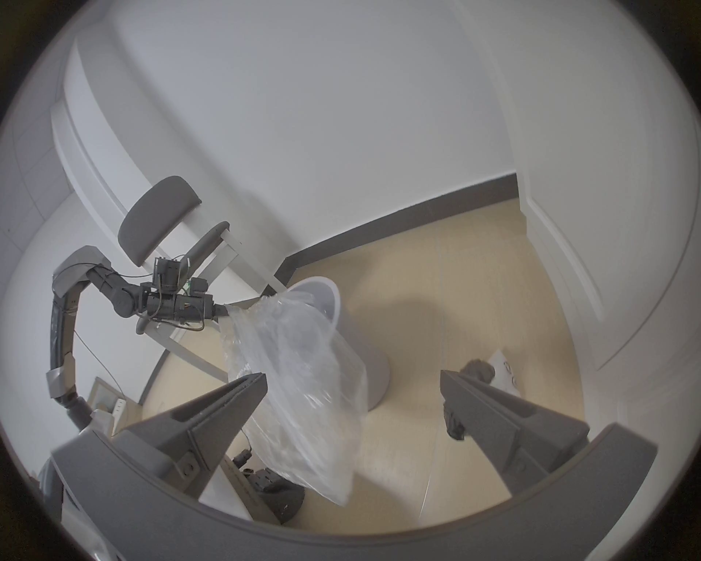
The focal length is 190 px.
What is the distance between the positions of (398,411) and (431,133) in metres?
0.725

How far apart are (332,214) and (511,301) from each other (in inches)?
27.46

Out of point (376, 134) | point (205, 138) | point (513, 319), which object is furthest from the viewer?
point (205, 138)

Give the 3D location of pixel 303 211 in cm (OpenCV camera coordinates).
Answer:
(-21.3, -31.4, 80.6)

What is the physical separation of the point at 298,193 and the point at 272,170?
15.0 cm

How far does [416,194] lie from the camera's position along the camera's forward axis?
2.016 feet

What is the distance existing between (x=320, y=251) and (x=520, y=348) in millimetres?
880

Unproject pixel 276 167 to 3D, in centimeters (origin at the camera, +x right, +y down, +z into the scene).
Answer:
(-30.2, -46.2, 66.4)

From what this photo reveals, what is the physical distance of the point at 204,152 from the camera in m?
0.648

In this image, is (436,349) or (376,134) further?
(376,134)

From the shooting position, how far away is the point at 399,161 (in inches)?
21.52

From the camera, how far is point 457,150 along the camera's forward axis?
459 millimetres

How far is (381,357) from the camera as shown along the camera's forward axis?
1.240ft

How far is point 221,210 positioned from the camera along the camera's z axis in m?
0.771

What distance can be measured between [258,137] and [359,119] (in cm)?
40.2

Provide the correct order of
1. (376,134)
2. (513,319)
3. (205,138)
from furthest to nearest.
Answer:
1. (205,138)
2. (376,134)
3. (513,319)

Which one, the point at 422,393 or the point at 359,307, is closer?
the point at 422,393

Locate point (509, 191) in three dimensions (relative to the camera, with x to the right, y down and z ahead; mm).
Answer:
(533, -302, 478)

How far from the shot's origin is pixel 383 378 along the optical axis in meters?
0.359

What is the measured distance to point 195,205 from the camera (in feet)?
2.036

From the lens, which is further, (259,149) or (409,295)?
(259,149)

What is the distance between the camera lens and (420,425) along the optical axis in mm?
284

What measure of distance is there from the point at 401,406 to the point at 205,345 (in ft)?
4.536
